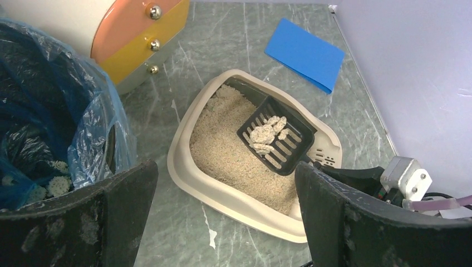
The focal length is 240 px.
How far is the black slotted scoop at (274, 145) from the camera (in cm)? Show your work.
Physical span ≈ 10.2 cm
Opposite edges: (261, 161), (298, 119)
Apparent span = √((298 - 261)² + (161 - 119)²) = 56 px
Depth = focal length × physical span / apparent span = 240 × 10.2 / 56 = 43.7 cm
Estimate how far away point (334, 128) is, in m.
0.67
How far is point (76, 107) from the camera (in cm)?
27.1
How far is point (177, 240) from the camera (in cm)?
45.9
